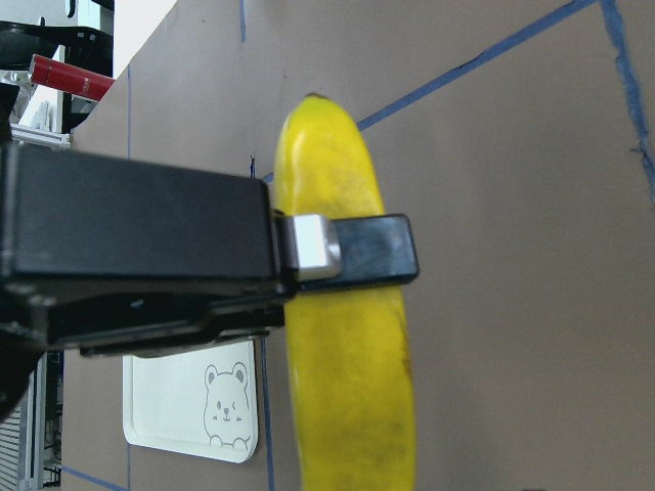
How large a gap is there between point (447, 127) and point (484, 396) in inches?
8.17

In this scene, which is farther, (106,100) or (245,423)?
(106,100)

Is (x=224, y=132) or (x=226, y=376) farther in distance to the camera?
(x=224, y=132)

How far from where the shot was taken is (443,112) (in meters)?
0.384

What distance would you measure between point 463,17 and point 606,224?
20.1cm

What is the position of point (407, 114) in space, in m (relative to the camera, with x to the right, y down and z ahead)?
(0.069, -0.113, 0.411)

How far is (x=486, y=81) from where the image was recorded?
358 millimetres

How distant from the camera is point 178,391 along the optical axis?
66.7cm

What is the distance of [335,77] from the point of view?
0.486m

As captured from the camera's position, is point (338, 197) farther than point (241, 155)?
No

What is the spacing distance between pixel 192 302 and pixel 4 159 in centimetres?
4.7

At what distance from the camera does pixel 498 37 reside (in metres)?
0.354

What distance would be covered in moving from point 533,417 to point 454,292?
3.96 inches

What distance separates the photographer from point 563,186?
1.017 feet

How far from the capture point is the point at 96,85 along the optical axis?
3.784 ft

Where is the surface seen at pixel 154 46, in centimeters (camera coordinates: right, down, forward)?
(-31.8, -36.0, 86.0)

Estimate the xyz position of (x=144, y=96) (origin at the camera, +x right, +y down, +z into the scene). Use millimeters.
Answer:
(-339, -272, 872)

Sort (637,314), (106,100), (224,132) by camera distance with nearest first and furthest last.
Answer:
1. (637,314)
2. (224,132)
3. (106,100)

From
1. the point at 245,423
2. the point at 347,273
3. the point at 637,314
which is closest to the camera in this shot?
the point at 347,273

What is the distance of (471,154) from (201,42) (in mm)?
527

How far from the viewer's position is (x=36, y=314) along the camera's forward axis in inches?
3.68

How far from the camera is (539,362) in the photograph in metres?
0.312

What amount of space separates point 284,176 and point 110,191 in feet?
0.175
